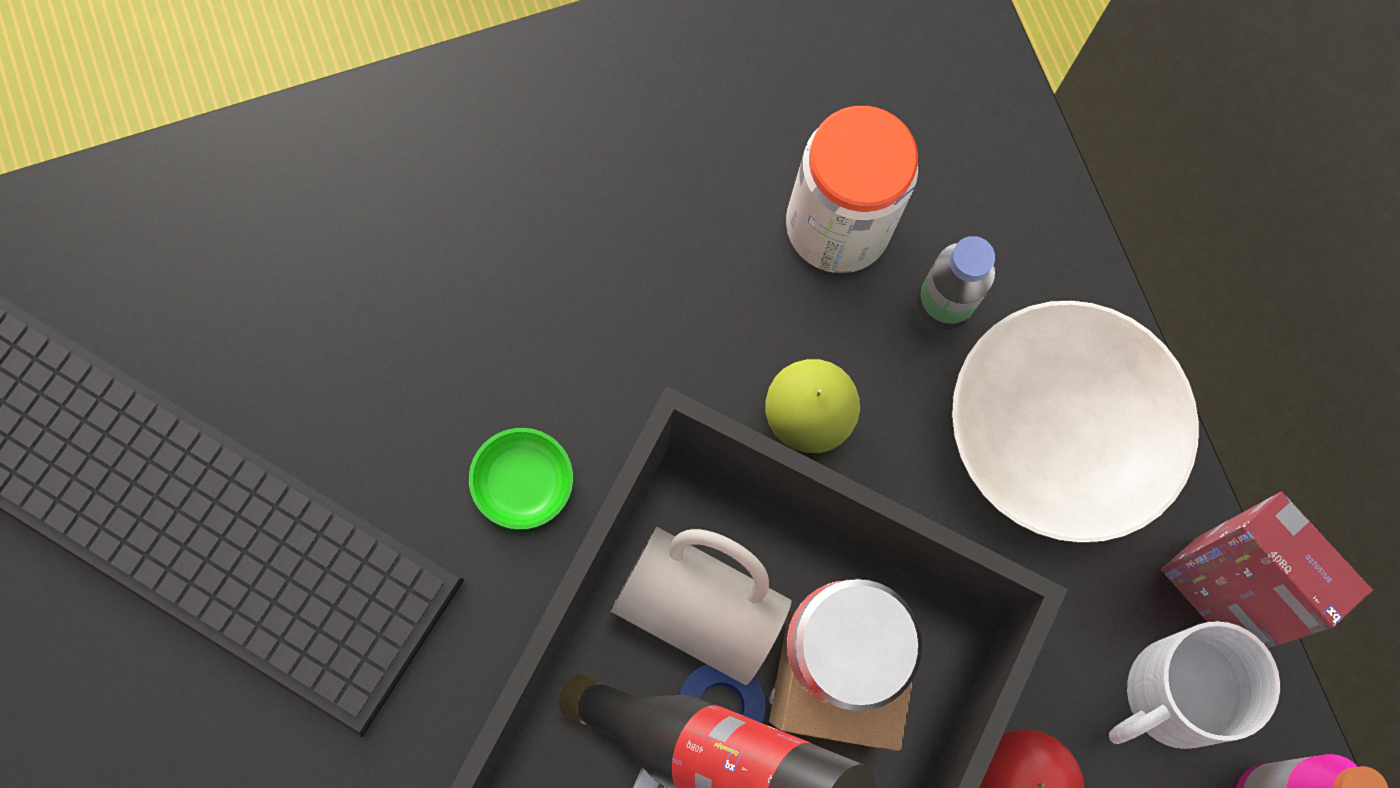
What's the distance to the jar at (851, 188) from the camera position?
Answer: 3.9 ft
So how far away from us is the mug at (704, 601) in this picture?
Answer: 3.8 ft
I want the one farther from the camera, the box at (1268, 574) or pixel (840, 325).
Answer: Pixel (840, 325)
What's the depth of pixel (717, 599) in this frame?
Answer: 3.8 ft
